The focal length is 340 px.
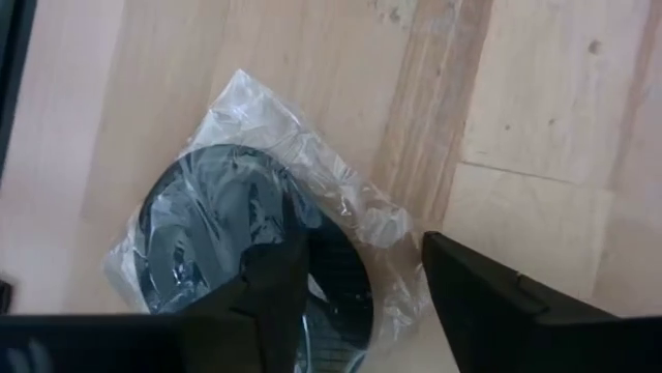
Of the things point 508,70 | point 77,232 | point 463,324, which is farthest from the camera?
point 77,232

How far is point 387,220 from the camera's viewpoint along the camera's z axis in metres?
0.110

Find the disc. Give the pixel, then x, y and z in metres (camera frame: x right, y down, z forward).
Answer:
(223, 233), at (-0.038, 0.015, 0.116)

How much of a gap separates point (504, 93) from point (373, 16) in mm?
49

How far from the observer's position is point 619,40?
9.8 cm

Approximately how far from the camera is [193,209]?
0.386 ft

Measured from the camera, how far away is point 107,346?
36 millimetres

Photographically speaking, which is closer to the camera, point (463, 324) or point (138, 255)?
point (463, 324)

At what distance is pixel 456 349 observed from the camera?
0.275 ft

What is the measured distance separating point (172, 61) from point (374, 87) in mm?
74

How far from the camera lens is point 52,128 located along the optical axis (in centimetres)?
13.0

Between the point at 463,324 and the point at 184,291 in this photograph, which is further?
the point at 184,291

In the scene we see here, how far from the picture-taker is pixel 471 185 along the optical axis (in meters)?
0.105

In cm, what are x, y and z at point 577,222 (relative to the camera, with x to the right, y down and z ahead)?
(7.4, 1.0, 10.1)

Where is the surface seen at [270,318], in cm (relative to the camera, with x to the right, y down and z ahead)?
(-1.2, 2.5, 6.4)

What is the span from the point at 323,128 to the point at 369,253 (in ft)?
0.145

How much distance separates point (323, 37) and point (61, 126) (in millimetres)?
107

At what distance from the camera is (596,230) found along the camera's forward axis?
0.328 ft
